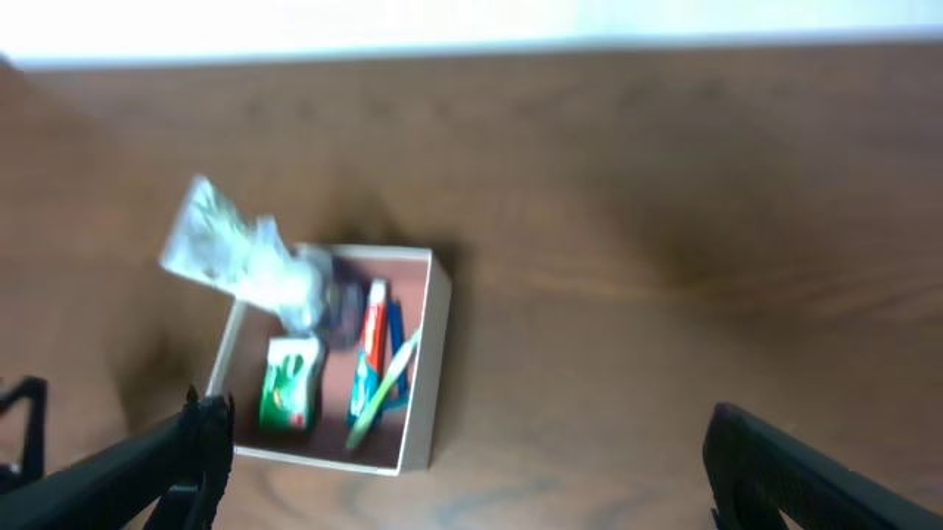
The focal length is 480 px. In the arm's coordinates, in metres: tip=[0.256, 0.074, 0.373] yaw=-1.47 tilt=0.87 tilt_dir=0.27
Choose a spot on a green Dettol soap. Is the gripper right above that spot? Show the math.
Green Dettol soap: pixel (286, 405)
Spot straight below the gripper: (551, 471)
Offset right in the picture ≈ -0.245 m
Offset up in the picture ≈ 0.056 m
Picture right, in the arm's axes = (cos(yaw), sin(yaw)) = (cos(-1.47), sin(-1.47)) = (0.101, -0.995)
Picture up, in the arm's axes = (-sin(yaw), cos(yaw)) = (0.995, 0.101)
Move = offset right × picture right + offset up × picture up = -0.245 × (0.101, -0.995) + 0.056 × (0.995, 0.101) = (0.031, 0.249) m
Target = tip + move = (0.256, 0.074) + (0.031, 0.249) = (0.287, 0.323) m
Distance to move = √(0.031² + 0.249²) = 0.251 m
Lined up (within 0.02 m)? 0.251 ≥ 0.02, so no
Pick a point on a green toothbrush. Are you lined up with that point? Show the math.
Green toothbrush: pixel (401, 359)
Spot straight below the gripper: (551, 471)
Offset right in the picture ≈ -0.138 m
Offset up in the picture ≈ 0.101 m
Picture right, in the arm's axes = (cos(yaw), sin(yaw)) = (cos(-1.47), sin(-1.47)) = (0.101, -0.995)
Picture up, in the arm's axes = (-sin(yaw), cos(yaw)) = (0.995, 0.101)
Move = offset right × picture right + offset up × picture up = -0.138 × (0.101, -0.995) + 0.101 × (0.995, 0.101) = (0.087, 0.148) m
Target = tip + move = (0.256, 0.074) + (0.087, 0.148) = (0.343, 0.222) m
Distance to move = √(0.087² + 0.148²) = 0.172 m
Lined up (within 0.02 m)? 0.172 ≥ 0.02, so no
